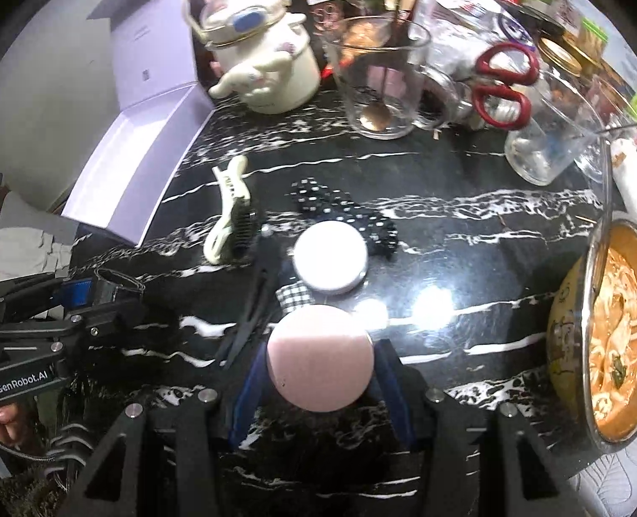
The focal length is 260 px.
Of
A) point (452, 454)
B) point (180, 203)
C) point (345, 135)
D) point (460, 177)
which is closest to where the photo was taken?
point (452, 454)

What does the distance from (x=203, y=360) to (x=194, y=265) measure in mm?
92

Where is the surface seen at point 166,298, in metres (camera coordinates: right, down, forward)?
(-0.157, 0.039, 0.232)

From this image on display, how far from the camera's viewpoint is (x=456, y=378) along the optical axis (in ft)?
0.52

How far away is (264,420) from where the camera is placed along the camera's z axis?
176 millimetres

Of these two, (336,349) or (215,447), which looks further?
(336,349)

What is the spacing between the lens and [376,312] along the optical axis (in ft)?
0.61

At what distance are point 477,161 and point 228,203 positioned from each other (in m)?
0.24

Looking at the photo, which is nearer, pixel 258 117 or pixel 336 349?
pixel 336 349

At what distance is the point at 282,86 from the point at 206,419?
27.7 cm

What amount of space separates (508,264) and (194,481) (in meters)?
0.24

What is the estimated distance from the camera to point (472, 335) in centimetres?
16.5

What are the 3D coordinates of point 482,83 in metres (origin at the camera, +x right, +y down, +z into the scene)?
(0.138, -0.153, 0.150)

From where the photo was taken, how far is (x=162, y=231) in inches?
10.32

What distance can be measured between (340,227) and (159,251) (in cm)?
20.8

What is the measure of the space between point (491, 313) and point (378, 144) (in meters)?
0.19

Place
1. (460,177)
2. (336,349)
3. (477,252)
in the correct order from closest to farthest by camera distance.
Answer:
(336,349), (477,252), (460,177)

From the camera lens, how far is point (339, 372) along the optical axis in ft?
0.34

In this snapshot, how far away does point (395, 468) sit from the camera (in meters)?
0.14

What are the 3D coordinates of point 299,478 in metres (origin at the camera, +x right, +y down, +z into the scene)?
(-0.016, 0.178, 0.153)

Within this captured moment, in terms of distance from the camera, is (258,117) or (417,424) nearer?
(417,424)

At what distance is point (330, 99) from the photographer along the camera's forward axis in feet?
0.90

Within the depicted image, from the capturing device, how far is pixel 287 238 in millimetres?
222
